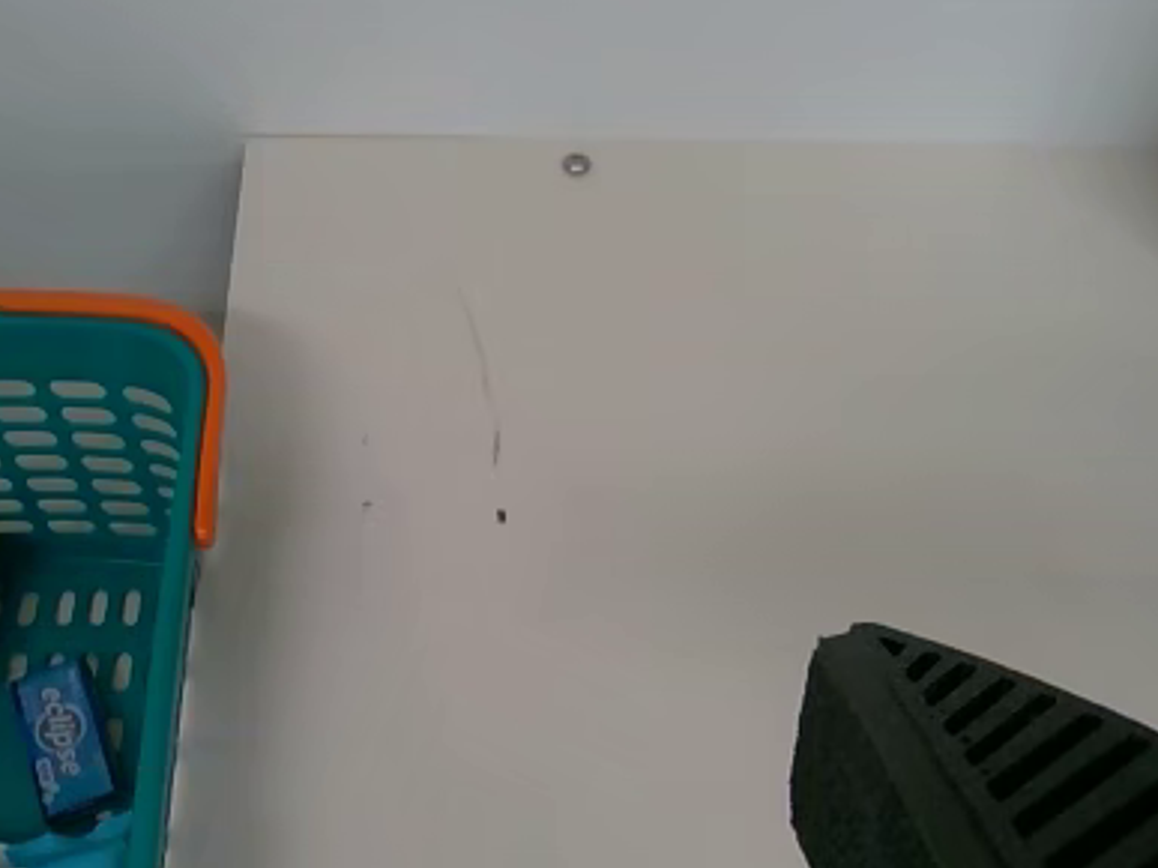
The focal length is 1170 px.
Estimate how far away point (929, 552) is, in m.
0.496
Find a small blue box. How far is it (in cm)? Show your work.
Pixel: (55, 695)
Opposite edges: (30, 752), (103, 733)
Size in the image = sqrt((103 - 30)^2 + (752 - 733)^2) = 75 px
Physical size ≈ 3.6 cm
Depth = focal length * physical size / size in the image = 1170 * 3.6 / 75 = 56.2 cm
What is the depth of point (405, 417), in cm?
52.2
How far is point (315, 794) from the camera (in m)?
0.447
